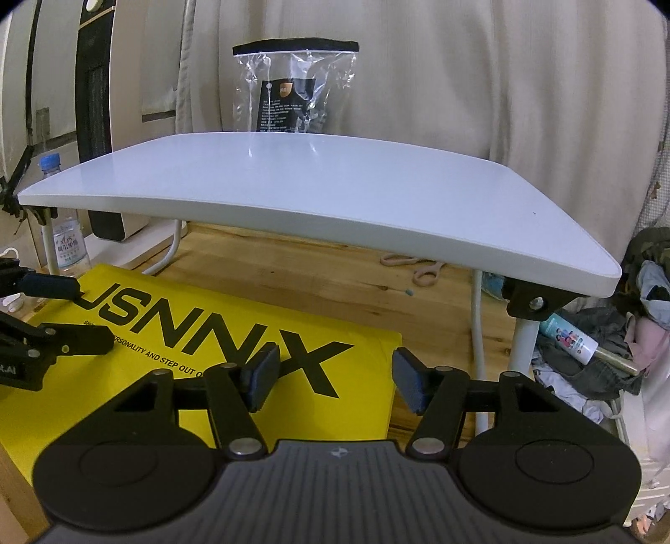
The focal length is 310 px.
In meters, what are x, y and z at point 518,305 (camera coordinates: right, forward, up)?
(0.077, 0.117, -0.009)

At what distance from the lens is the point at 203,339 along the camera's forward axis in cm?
17.5

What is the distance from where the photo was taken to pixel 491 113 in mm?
516

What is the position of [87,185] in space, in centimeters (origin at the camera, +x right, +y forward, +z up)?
(-17.0, 15.2, 6.7)

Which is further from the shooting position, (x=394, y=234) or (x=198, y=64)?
(x=198, y=64)

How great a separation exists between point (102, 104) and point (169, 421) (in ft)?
1.781

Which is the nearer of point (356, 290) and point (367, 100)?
point (356, 290)

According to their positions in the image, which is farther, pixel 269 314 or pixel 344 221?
pixel 269 314

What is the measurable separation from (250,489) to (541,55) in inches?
28.78

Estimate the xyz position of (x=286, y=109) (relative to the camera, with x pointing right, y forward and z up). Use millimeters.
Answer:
(-111, 589, 377)

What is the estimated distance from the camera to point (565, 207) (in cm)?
51.8

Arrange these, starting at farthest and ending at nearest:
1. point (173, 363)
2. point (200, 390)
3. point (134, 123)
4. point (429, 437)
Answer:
point (134, 123)
point (173, 363)
point (200, 390)
point (429, 437)

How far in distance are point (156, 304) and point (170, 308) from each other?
0.045 ft

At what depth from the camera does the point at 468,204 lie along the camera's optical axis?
135 mm

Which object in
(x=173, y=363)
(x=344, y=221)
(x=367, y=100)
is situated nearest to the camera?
(x=344, y=221)

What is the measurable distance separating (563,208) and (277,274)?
1.943 feet

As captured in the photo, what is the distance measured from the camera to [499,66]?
1.443 feet

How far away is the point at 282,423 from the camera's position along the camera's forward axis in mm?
134

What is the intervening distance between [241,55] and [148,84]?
276 millimetres

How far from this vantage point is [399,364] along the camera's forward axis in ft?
0.405

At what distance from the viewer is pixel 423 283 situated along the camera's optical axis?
1.515 feet

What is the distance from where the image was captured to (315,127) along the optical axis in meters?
0.608

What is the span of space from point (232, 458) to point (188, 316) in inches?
6.22
